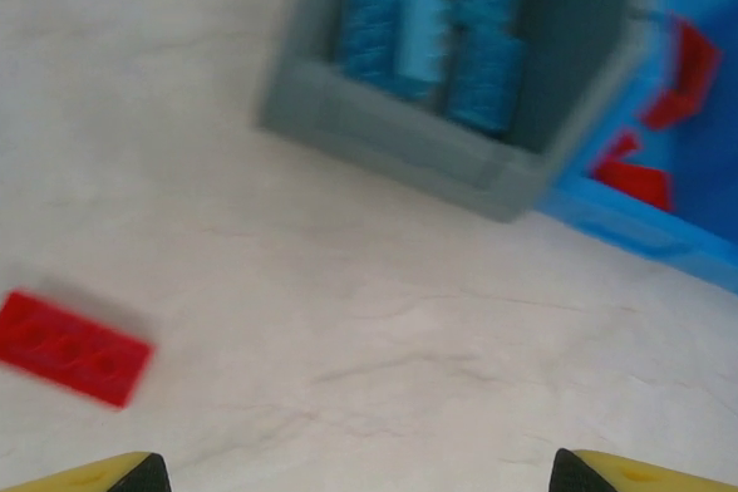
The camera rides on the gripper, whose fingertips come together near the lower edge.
Q1. Relative to where the hand is now, is the grey bin near [401, 133] left or right?
A1. right

Q2. If the hand keeps moving straight where it points, how far until the fingertips are level with the grey bin near [401, 133] (metres)?
A2. 0.182

Q3. Tell me the up/down offset of the grey bin near [401, 133] relative to the end effector's line of sight in the wrist image. I need it in metres.
A3. 0.036 up

